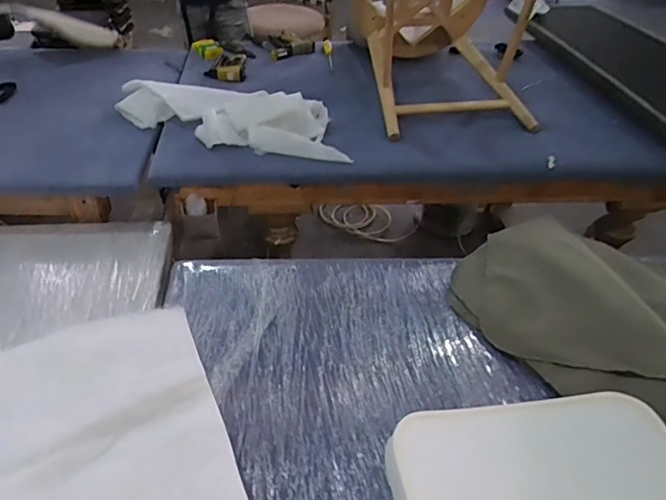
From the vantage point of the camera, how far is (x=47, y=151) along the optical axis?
1.323m

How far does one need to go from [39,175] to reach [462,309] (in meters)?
1.118

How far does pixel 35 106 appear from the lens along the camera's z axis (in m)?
1.538

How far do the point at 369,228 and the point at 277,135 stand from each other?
1116 mm

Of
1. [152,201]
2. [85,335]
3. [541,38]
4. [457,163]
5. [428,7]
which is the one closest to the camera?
[85,335]

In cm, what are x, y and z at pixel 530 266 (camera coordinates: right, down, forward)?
(42.6, 3.6, 117.5)

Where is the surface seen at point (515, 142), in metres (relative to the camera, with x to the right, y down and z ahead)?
(0.508, -0.303, 1.510)

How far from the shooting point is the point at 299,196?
140.3 cm

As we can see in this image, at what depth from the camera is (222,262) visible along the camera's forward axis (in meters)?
1.238

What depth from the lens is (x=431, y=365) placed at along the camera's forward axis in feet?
3.444

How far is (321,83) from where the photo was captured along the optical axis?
1.757m

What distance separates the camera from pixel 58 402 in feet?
2.569

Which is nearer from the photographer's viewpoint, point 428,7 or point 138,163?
point 138,163

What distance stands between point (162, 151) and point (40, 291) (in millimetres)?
484

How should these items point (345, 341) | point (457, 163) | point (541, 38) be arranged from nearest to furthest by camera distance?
point (345, 341) < point (457, 163) < point (541, 38)

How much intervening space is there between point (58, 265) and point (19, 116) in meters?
0.589

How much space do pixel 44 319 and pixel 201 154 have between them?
0.584 metres

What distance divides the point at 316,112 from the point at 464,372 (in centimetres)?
86.9

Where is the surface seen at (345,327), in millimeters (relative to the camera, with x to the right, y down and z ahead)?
(24, 162, 1101)

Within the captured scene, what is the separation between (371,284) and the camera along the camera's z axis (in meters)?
1.212

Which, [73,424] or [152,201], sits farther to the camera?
[152,201]

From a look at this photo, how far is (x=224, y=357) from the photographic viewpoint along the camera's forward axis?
101.6 cm

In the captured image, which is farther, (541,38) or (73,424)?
(541,38)
